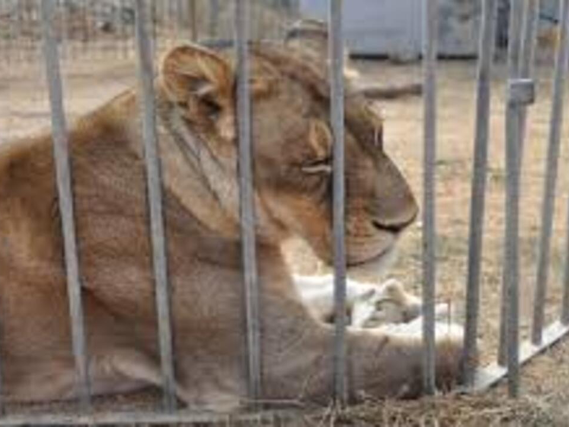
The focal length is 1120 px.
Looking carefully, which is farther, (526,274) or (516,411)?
(526,274)

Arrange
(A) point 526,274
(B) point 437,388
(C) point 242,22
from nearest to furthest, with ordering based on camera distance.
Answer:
1. (C) point 242,22
2. (B) point 437,388
3. (A) point 526,274

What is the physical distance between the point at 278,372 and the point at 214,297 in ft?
0.82

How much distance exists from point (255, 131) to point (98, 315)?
61 centimetres

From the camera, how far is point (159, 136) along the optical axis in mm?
2745

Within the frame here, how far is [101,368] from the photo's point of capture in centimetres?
288

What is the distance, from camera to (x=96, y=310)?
281cm

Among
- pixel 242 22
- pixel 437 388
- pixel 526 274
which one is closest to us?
pixel 242 22

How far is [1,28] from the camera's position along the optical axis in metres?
12.2

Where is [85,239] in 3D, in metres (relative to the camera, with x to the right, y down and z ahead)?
(-0.48, 0.06, 2.75)

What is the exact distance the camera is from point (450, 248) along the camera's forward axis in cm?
451

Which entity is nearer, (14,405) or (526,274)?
(14,405)

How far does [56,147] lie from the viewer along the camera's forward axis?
8.35ft

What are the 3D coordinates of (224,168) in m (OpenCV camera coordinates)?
(-0.14, -0.11, 2.74)

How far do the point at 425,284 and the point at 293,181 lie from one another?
439 millimetres

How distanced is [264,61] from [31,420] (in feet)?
3.49

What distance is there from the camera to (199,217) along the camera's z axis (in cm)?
279

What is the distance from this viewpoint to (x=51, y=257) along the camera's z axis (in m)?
2.74

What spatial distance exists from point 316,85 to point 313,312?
607 millimetres

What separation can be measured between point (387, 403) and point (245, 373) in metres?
0.37

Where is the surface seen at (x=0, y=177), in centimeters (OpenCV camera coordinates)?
(-69, -9, 276)

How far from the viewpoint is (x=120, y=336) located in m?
2.84

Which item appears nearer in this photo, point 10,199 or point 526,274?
point 10,199
